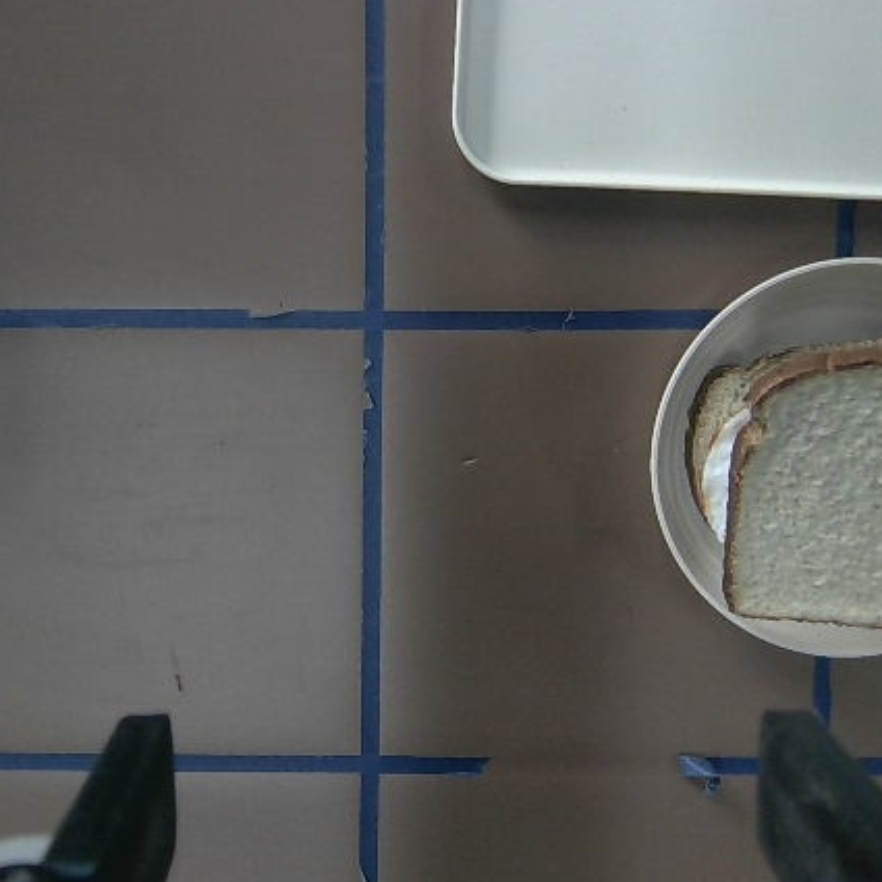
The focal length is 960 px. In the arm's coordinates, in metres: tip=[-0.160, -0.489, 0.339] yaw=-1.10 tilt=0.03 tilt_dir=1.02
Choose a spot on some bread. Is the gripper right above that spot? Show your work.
Bread: at (845, 526)
Where the gripper would land: (417, 449)
Gap right in the picture ≈ 0.196 m
Gap up in the picture ≈ -0.028 m
Picture right, in the arm's axes = (cos(yaw), sin(yaw)) = (cos(-1.10), sin(-1.10)) = (0.454, -0.891)
Picture up, in the arm's axes = (-sin(yaw), cos(yaw)) = (0.891, 0.454)
Move = gap right · picture right + gap up · picture up = 0.196 · (0.454, -0.891) + (-0.028) · (0.891, 0.454) = (0.064, -0.187) m
Goal = tip + move = (-0.160, -0.489) + (0.064, -0.187) = (-0.096, -0.676) m
Length of the move = √(0.064² + (-0.187)²) = 0.198 m
Lined up (within 0.02 m)? 0.198 ≥ 0.02, so no
